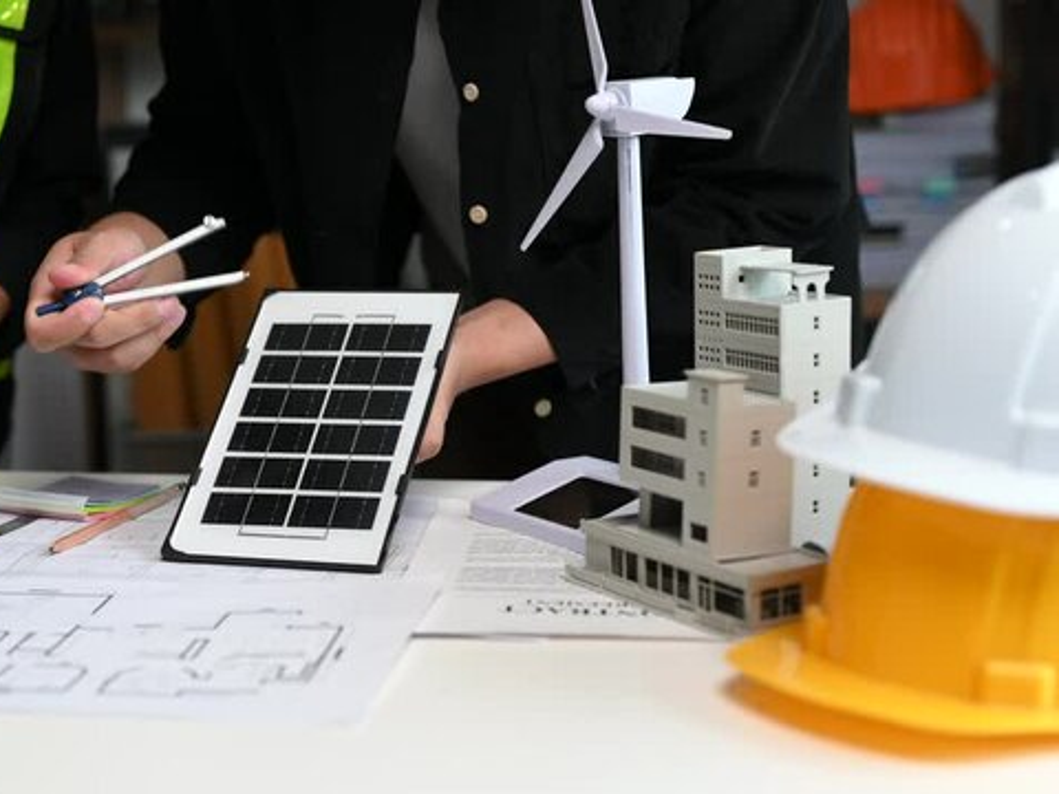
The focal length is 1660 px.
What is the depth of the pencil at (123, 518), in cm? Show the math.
Opposite edges: (48, 551), (184, 485)
Real span across the view ≈ 11.4 cm
Span in pixels = sqrt((184 - 48)^2 + (551 - 485)^2) = 151 px
Distance = focal length * real span / span in pixels = 1660 * 11.4 / 151 = 125.3 cm
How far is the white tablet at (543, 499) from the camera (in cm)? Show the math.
Opposite edges: (481, 523), (615, 463)
Real span across the view ≈ 10.7 cm
Span in pixels = sqrt((615 - 481)^2 + (523 - 463)^2) = 147 px
Distance = focal length * real span / span in pixels = 1660 * 10.7 / 147 = 120.8 cm
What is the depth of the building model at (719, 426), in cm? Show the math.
Opposite edges: (789, 249), (678, 617)
Real span across the view ≈ 23.0 cm
Span in pixels = sqrt((789 - 678)^2 + (617 - 249)^2) = 384 px
Distance = focal length * real span / span in pixels = 1660 * 23.0 / 384 = 99.4 cm
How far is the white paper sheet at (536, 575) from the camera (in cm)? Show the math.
Opposite edges: (417, 632), (712, 638)
Real span across the view ≈ 18.6 cm
Span in pixels = sqrt((712 - 417)^2 + (638 - 632)^2) = 295 px
Distance = focal length * real span / span in pixels = 1660 * 18.6 / 295 = 104.7 cm
